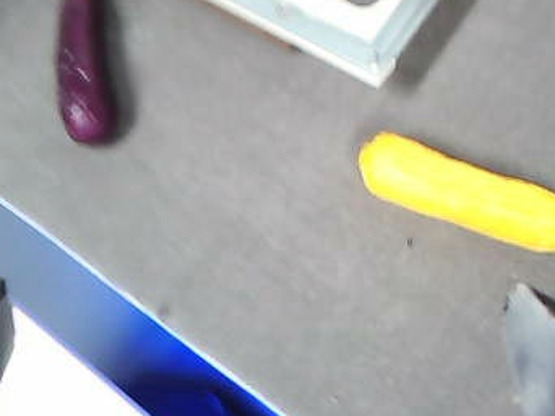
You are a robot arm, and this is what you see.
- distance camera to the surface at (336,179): 47.8 centimeters
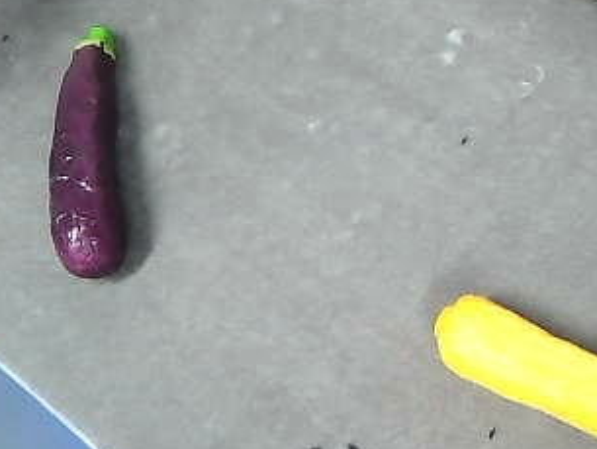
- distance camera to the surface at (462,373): 41.3 centimeters
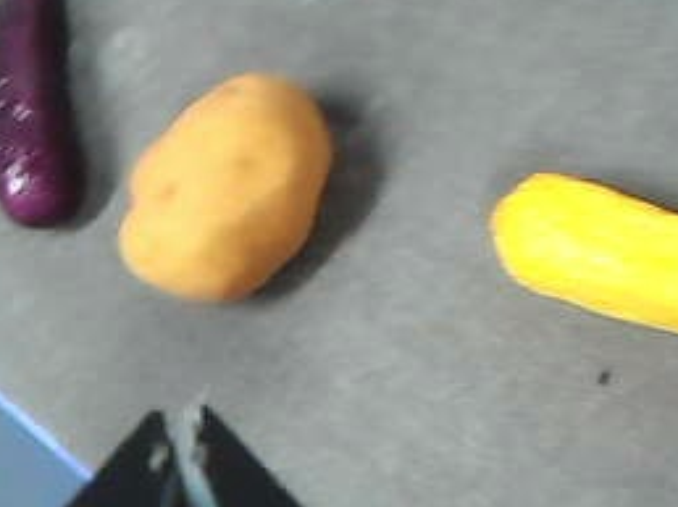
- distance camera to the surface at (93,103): 51.1 centimeters
